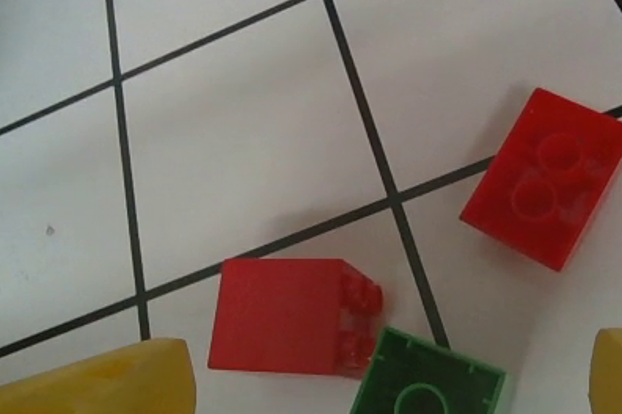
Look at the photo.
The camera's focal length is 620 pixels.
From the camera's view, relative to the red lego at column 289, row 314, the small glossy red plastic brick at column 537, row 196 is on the right.
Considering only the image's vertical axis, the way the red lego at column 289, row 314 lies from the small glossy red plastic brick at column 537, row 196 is down.
